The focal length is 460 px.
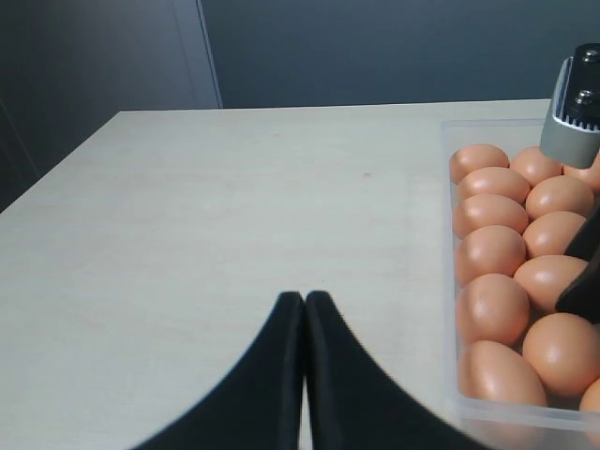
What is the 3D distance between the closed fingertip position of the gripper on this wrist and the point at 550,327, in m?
0.217

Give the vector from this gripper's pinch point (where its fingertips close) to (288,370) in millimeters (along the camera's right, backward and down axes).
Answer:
(-3, 39, -3)

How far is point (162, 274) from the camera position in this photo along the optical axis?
41.1 centimetres

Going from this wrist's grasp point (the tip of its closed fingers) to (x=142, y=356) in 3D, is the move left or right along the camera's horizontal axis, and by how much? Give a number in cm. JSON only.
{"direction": "left", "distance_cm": 11.3}

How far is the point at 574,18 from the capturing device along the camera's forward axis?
899mm

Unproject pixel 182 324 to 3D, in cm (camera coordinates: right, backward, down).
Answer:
(-9.0, -35.8, 9.3)

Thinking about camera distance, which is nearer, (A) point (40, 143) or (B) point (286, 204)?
(B) point (286, 204)

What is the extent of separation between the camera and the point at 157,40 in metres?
1.050

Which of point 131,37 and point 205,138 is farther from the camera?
point 131,37

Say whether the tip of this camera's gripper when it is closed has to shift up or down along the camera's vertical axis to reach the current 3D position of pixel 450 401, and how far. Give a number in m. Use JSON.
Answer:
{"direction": "down", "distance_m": 0.067}

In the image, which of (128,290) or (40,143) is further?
(40,143)

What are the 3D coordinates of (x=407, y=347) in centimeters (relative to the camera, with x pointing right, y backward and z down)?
(7.7, -32.5, 10.0)

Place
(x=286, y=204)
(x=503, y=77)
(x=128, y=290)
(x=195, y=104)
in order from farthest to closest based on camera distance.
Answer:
1. (x=195, y=104)
2. (x=503, y=77)
3. (x=286, y=204)
4. (x=128, y=290)

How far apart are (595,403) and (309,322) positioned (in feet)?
0.732

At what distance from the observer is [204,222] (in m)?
0.473

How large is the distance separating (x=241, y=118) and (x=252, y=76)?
1.323 ft

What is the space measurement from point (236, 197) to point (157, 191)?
9.8 centimetres

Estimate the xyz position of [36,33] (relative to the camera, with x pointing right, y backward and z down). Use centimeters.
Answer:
(-61.0, -108.5, -39.8)

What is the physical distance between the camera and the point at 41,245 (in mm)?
460

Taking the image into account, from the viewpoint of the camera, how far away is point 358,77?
102.4 centimetres

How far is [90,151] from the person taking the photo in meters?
0.636

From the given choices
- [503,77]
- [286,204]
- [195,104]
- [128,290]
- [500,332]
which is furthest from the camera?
[195,104]

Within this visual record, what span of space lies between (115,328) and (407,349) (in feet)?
0.724

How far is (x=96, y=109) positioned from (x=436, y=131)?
3.045ft

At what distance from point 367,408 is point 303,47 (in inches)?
39.33

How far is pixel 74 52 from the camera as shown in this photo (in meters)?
1.100

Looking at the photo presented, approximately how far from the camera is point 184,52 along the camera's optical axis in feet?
3.449
